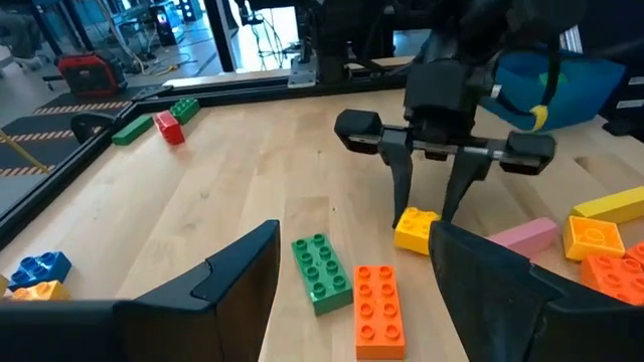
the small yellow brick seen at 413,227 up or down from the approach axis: down
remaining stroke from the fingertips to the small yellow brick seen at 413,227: 0.154 meters
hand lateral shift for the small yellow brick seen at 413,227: right by 0.065 meters
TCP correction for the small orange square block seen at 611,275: right by 0.189 meters, down by 0.081 meters
